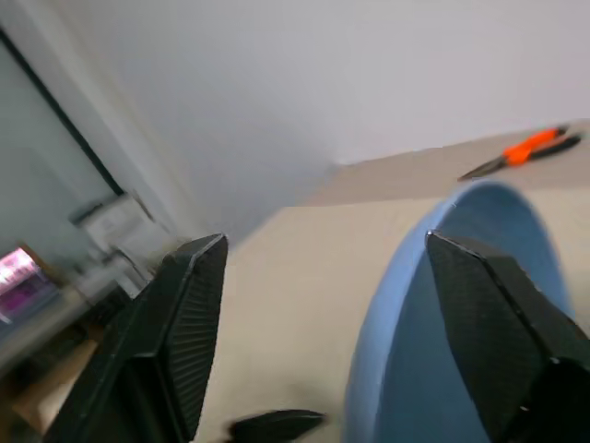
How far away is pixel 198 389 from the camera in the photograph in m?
0.07

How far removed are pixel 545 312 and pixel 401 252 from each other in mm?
50

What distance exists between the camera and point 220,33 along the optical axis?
2.812 ft

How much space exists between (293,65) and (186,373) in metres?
0.82

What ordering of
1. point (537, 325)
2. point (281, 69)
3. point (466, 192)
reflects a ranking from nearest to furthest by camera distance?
point (537, 325) → point (466, 192) → point (281, 69)

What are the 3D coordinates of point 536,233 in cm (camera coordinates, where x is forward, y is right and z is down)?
(17.0, 11.6, 0.6)

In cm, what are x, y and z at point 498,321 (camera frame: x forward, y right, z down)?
(6.7, 3.9, 1.9)

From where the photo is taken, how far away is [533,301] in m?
0.07

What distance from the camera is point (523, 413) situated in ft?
0.20

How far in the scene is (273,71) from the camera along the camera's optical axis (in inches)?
33.02

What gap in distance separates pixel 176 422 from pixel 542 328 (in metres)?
0.07

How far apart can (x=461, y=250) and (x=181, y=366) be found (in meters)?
0.06

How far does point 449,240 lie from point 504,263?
17 mm

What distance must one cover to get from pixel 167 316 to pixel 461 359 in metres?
0.06

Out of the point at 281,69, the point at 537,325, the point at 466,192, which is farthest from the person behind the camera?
the point at 281,69

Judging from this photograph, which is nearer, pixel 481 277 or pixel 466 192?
pixel 481 277

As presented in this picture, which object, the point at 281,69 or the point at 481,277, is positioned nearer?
the point at 481,277

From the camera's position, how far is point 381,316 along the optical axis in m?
0.10

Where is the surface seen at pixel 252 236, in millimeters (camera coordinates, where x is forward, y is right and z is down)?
(787, -82, 35)

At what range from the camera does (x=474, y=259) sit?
7.7 centimetres

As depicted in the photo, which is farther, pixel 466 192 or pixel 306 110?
pixel 306 110

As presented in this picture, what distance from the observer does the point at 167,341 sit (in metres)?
0.06

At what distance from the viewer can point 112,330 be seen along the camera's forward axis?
0.201 ft
